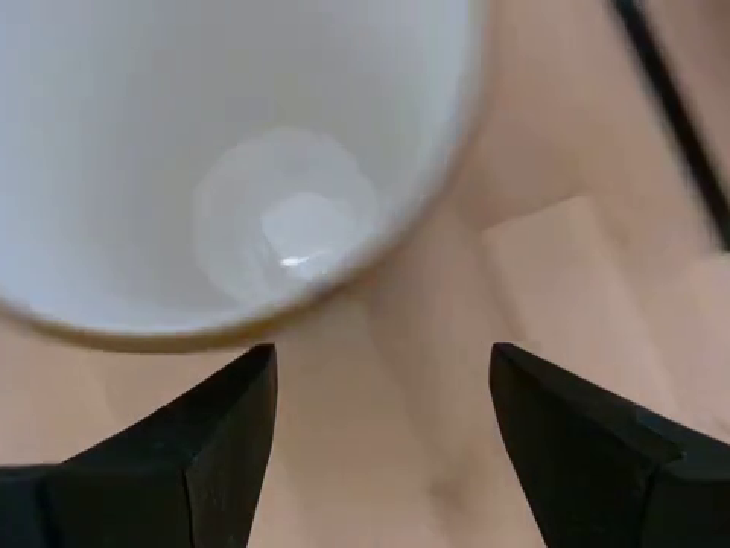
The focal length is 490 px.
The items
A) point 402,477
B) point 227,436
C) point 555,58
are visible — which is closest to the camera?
point 227,436

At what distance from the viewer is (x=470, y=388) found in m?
0.17

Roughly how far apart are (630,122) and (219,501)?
19.3 centimetres

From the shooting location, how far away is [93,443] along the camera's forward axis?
0.17 metres

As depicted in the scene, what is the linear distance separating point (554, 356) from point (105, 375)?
0.16 m

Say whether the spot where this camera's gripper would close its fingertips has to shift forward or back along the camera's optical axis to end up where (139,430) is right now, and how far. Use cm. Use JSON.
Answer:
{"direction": "back", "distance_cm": 4.6}

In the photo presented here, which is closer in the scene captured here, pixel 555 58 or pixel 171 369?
pixel 171 369

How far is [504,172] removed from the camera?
18.5 centimetres

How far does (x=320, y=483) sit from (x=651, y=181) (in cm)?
16.2

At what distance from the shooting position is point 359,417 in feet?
0.56

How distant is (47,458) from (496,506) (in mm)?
157

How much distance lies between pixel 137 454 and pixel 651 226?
0.607 ft

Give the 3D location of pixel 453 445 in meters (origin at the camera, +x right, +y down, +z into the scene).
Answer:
(0.030, 0.058, 0.168)

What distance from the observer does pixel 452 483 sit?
0.544 ft

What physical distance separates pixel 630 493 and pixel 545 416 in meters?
0.02

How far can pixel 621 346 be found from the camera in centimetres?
17.4

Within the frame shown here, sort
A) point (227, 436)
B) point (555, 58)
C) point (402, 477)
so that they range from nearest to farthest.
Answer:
point (227, 436)
point (402, 477)
point (555, 58)

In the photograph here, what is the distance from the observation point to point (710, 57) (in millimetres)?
193

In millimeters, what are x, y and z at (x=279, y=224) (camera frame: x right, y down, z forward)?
(-31, -18, 174)

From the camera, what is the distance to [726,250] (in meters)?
0.18

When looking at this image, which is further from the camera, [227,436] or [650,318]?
[650,318]

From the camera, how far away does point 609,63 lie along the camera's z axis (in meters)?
0.19

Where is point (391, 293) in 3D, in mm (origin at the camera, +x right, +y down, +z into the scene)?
(9, 7, 177)

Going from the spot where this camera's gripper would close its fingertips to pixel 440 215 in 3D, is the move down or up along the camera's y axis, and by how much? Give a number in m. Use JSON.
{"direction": "up", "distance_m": 0.040}

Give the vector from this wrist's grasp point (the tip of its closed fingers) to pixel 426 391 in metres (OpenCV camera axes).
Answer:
(0.016, 0.022, 0.062)

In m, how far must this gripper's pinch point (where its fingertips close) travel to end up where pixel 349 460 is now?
0.07

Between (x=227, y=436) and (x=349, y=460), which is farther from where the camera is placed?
(x=349, y=460)
